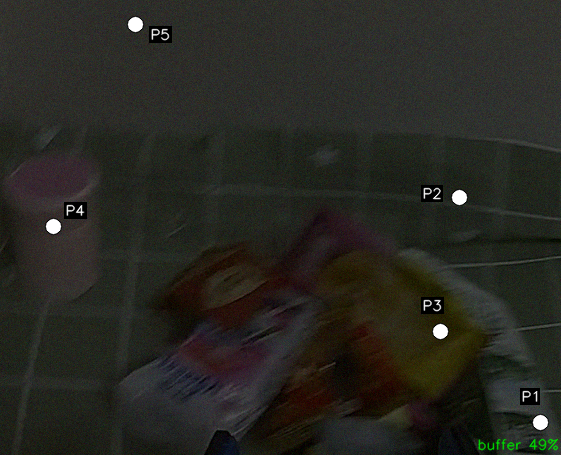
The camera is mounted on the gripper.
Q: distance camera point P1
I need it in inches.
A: 8.6
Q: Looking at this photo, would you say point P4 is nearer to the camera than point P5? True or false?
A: True
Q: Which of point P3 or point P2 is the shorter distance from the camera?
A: point P3
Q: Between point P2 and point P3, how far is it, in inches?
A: 4.8
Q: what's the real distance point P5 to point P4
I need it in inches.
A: 5.1
